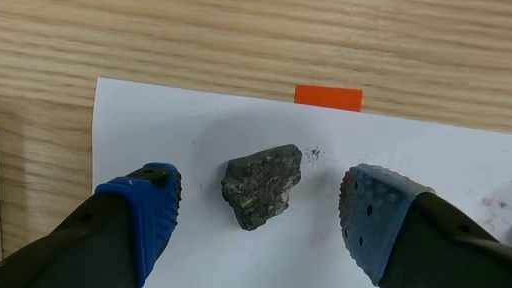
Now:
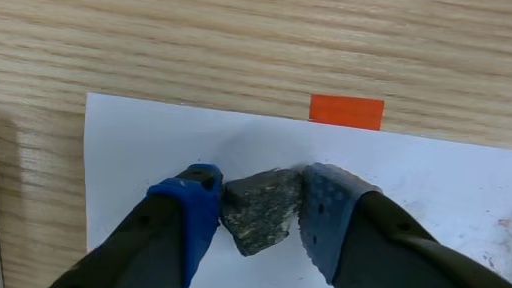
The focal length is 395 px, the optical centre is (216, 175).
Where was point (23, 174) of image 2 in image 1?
[26, 165]
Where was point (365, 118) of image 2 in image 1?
[346, 104]
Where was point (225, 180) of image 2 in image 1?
moved
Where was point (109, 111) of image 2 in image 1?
[109, 103]
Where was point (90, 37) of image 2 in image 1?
[92, 34]
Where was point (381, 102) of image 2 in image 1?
[359, 91]
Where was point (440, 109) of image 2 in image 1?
[413, 97]
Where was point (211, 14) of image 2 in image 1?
[203, 12]
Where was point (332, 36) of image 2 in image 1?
[313, 31]
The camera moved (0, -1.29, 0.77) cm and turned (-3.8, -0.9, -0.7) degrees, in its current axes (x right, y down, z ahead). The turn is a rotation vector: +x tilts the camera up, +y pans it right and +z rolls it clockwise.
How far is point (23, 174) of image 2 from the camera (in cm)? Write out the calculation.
Same point in image 1: (26, 165)
Lens distortion: small
With the camera's turn undone = (26, 165) rotated by (3.8, 0.9, 0.7) degrees = (33, 137)
Parallax in y = 137 − 174 = -37 px
Pixels from centre = 137 − 175 = -38 px
Depth = (focal length × move down − pixels from centre × move ahead) ÷ parallax = (395 × (-1.29) − (-38) × 0.77) ÷ (-37) = (-509.55 − (-29.26)) ÷ (-37) = -480.29 ÷ (-37) = 13.0 cm
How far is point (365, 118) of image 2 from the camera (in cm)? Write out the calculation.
Same point in image 1: (346, 104)
Lens distortion: small
With the camera's turn undone = (346, 104) rotated by (3.8, 0.9, 0.7) degrees = (356, 78)
Parallax in y = 78 − 118 = -40 px
Pixels from centre = 78 − 175 = -97 px
Depth = (focal length × move down − pixels from centre × move ahead) ÷ parallax = (395 × (-1.29) − (-97) × 0.77) ÷ (-40) = (-509.55 − (-74.69)) ÷ (-40) = -434.86 ÷ (-40) = 10.9 cm
